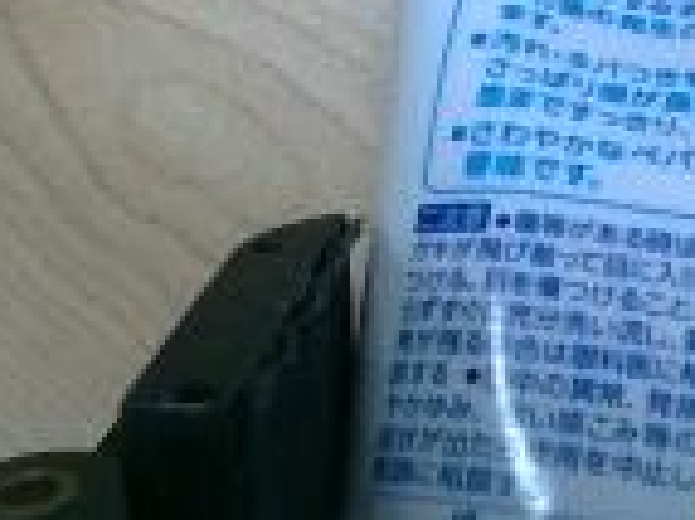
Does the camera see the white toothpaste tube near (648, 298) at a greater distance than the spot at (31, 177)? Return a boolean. False
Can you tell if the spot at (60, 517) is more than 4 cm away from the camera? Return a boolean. True
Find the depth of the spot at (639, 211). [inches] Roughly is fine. ~3 in
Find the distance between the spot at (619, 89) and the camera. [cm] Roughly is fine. ~10 cm
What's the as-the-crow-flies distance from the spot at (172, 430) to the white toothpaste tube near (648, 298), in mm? ~40 mm
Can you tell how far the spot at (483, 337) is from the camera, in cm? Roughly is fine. ~9 cm
